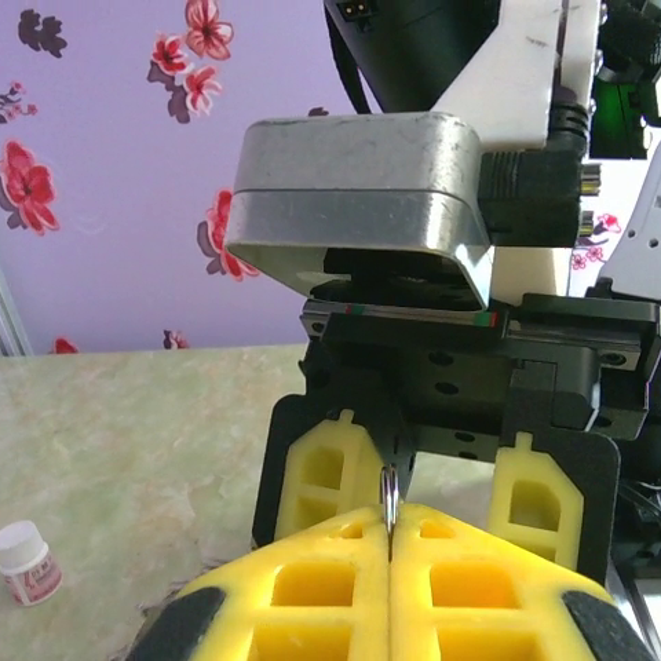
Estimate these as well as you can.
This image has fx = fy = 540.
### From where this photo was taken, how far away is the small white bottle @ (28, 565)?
about 35.1 centimetres

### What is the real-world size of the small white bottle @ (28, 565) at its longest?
about 5.6 centimetres

